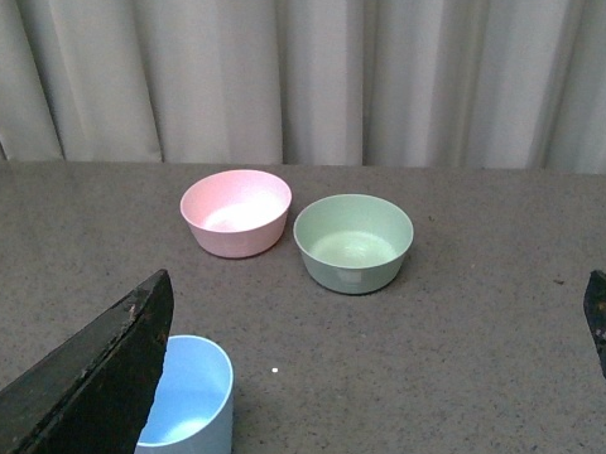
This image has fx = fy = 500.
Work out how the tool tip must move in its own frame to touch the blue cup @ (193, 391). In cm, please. 10.6 left / 25.1 down / 15.8 forward
